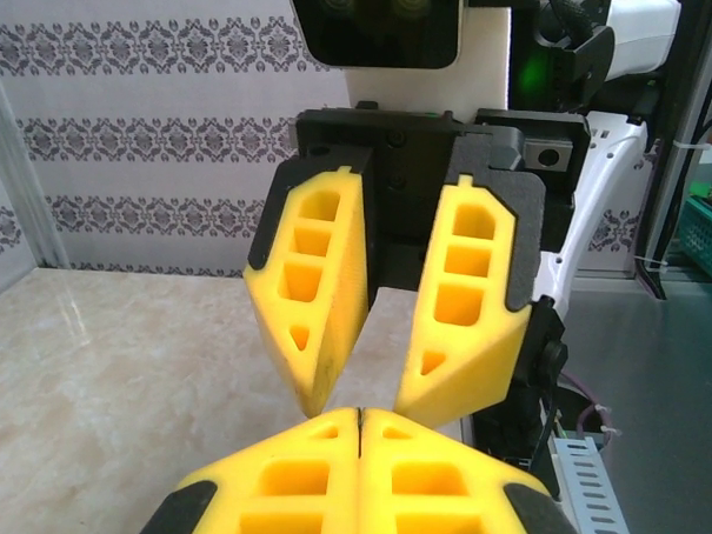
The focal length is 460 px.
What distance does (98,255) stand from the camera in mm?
856

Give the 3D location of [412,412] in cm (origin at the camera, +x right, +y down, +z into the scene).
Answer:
(1.2, 3.1, 9.9)

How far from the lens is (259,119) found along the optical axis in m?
0.688

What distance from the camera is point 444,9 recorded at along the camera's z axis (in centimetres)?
11.1

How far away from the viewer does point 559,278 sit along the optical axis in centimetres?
39.0

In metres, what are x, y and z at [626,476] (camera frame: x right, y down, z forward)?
(0.249, 0.193, 0.422)

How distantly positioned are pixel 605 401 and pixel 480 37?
0.493 m

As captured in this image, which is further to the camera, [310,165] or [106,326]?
[106,326]

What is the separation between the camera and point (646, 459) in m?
0.437

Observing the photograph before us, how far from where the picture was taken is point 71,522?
0.398 m

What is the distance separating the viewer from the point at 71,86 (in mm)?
702

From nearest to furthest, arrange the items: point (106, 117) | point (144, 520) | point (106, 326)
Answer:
point (144, 520) < point (106, 326) < point (106, 117)

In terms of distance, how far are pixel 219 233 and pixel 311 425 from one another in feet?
2.475

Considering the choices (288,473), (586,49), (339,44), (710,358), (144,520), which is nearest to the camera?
(288,473)

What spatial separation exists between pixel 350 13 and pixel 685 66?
0.416m

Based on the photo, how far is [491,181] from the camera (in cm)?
12.3

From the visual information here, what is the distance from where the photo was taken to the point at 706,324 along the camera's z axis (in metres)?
0.609

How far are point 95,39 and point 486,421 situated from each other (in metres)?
0.729

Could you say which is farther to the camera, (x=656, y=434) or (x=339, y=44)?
(x=656, y=434)

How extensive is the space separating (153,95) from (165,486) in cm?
54.9

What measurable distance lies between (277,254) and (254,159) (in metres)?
0.637

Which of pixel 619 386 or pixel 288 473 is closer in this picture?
pixel 288 473

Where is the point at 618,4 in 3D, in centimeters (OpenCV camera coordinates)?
(17.8, -17.9, 31.0)
